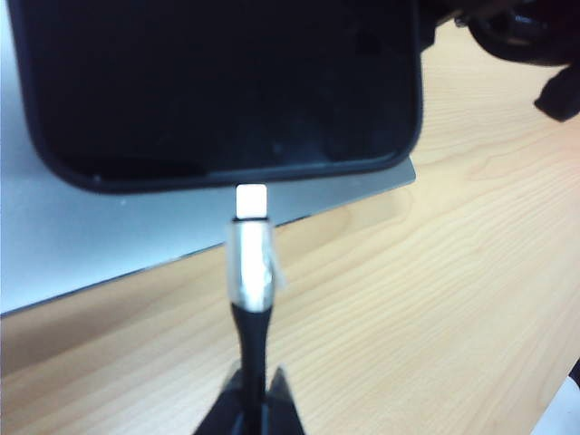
(1) Along the approach direction, how far must the gripper still advance to reach the phone @ (217, 82), in millimeters?
Solution: 13 mm
(2) how much up/down does the arm need to go, in the gripper's frame, to face the phone @ (217, 82) straight on
Measure in millimeters.
Solution: up 64 mm
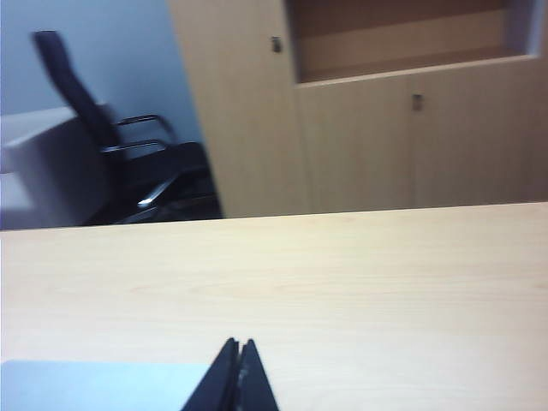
(3) Along the approach direction, how far must the gripper still advance to reach the silver laptop @ (94, 386), in millimeters?
Solution: 202 mm
(4) how much up/down does the arm need to go, in the gripper's frame, to face the silver laptop @ (94, 386) straight on
Measure in millimeters.
Solution: down 324 mm
